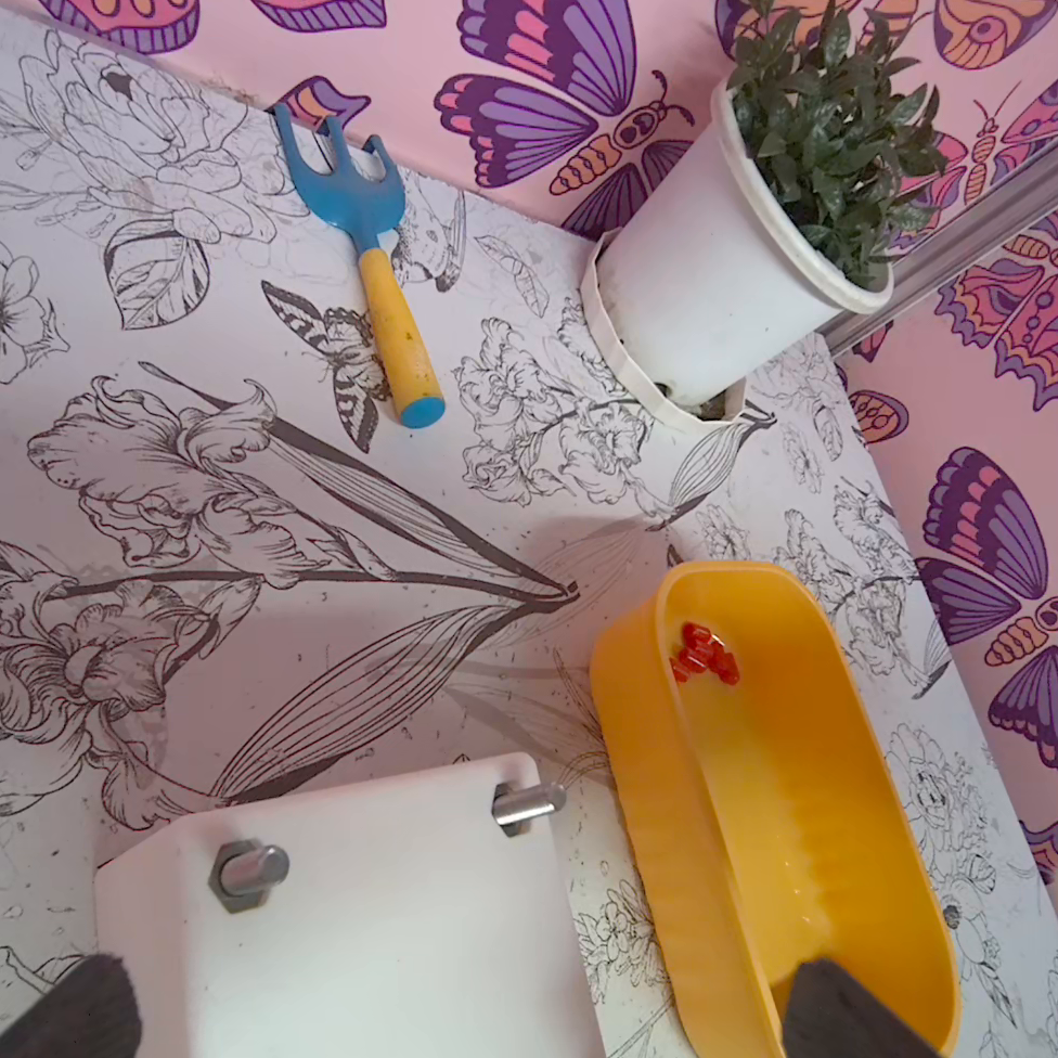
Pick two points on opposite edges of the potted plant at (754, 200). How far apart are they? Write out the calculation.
Actual span ≈ 15.0 cm
Edges: (682, 159), (889, 278)
Span in pixels = √((889 − 682)² + (278 − 159)²) = 239 px
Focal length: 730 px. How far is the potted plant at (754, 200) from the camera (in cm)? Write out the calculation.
Distance = focal length × actual span ÷ span in pixels = 730 × 15.0 ÷ 239 = 45.8 cm
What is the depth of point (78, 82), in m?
0.355
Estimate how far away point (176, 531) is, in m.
0.302
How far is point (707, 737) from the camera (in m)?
0.440
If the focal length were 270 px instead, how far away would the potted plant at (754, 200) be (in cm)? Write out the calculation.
Distance = focal length × actual span ÷ span in pixels = 270 × 15.0 ÷ 239 = 16.9 cm
